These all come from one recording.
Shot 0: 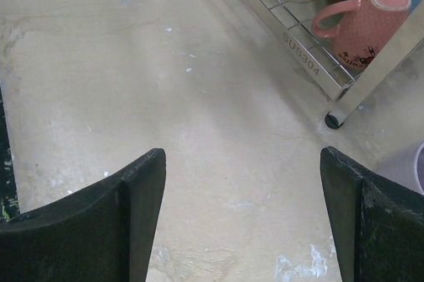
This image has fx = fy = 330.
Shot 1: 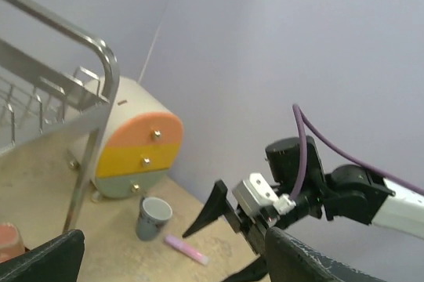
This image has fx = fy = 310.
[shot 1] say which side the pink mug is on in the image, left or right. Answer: left
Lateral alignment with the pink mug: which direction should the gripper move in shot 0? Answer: right
